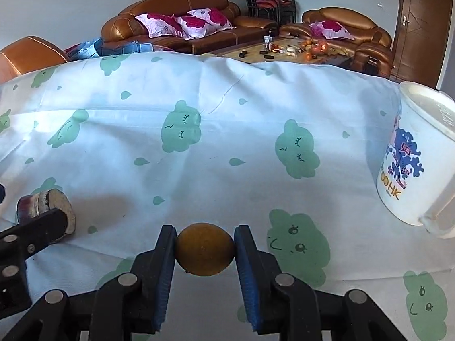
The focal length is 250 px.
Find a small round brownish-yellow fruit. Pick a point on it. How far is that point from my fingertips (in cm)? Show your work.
Where the fingertips would meet: at (205, 236), depth ≈ 12.9 cm
Small round brownish-yellow fruit: at (205, 250), depth ≈ 10.5 cm
Ahead = object depth - fingertip depth = 10.5 - 12.9 = -2.4 cm
Right of the fingertips ≈ 0.0 cm
Down from the fingertips ≈ -0.1 cm
Straight-line distance = √(ahead² + right² + down²) = √((-2.4)² + 0.0² + (-0.1)²) = 2.4 cm
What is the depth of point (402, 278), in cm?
12.0
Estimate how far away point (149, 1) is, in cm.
224.8
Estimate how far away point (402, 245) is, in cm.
14.1
